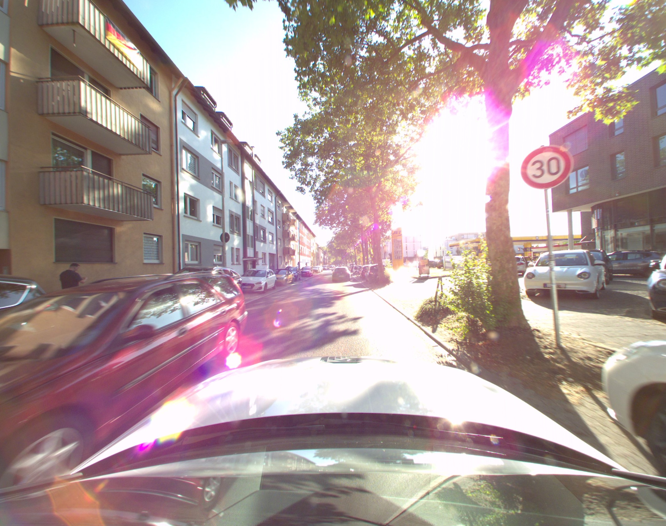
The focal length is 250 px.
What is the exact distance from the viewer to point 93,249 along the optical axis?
9.45 m

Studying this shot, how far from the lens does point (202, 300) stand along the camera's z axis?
3.98 metres

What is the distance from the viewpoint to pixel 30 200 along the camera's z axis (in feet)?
24.6

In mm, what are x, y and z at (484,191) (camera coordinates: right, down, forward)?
(2699, -1257, 4562)

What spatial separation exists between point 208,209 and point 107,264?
8.56 meters

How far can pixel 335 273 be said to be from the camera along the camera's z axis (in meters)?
23.2

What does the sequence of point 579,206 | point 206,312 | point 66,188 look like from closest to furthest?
point 206,312 < point 66,188 < point 579,206

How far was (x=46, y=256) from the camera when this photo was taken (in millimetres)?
7854

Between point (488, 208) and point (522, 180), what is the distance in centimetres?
72

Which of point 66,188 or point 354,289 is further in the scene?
point 354,289

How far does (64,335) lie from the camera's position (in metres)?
2.28

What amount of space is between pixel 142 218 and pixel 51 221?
248cm

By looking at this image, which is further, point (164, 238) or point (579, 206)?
point (579, 206)

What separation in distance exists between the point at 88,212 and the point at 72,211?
0.42m

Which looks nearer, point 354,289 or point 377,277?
point 354,289

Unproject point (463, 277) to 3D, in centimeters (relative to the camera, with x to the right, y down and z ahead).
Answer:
(240, 30, 477)

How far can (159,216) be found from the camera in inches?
504

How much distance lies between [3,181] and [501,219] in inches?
502

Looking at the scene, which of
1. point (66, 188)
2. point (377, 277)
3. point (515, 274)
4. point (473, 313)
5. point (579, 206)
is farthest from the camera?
point (579, 206)

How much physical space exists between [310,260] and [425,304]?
72.2 metres

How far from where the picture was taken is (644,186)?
16.5m

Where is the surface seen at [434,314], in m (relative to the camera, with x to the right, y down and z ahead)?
(2.55, 1.37, 6.56)

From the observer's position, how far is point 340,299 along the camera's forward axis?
1098cm
